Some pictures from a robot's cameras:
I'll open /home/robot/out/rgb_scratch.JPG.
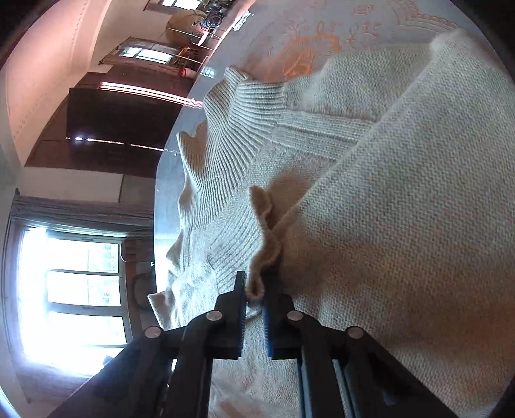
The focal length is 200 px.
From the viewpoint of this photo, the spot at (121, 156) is 2.4 meters away.
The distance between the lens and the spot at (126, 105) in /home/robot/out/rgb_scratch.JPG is 2.0 meters.
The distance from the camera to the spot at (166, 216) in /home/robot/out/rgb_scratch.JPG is 0.5 meters.
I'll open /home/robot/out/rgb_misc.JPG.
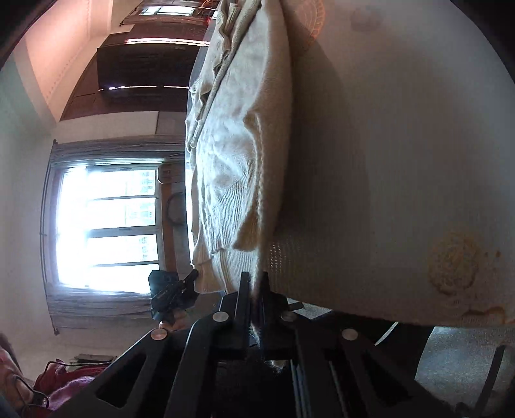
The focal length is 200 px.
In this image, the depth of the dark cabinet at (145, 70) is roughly 2.1 meters.
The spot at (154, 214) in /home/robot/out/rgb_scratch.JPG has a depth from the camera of 0.6 meters.
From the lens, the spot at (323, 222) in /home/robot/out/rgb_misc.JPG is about 0.1 meters away.
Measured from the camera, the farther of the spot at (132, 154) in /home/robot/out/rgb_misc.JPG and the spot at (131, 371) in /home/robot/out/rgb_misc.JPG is the spot at (132, 154) in /home/robot/out/rgb_misc.JPG.
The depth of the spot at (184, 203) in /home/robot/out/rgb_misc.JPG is 2.6 meters.
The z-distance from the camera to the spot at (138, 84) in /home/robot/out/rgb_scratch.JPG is 2.7 meters.
